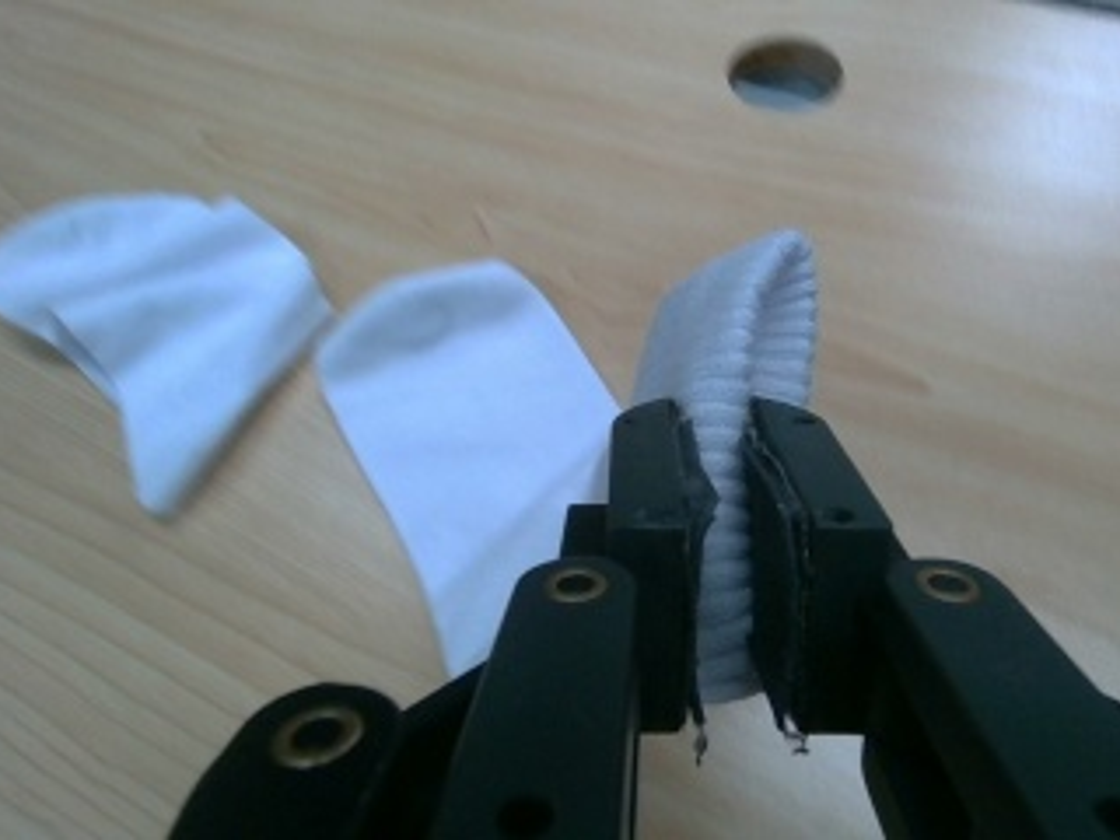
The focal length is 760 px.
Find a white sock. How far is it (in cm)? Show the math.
Location: (470, 397)
Edge pixels: (382, 496), (609, 395)
Size in pixels = √((609 - 382)² + (496 - 395)²) = 248 px
Real size ≈ 8.2 cm
Depth = focal length × real size / size in pixels = 760 × 8.2 / 248 = 25.1 cm
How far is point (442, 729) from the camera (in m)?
0.063
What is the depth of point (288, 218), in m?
0.311
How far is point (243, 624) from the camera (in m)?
0.232
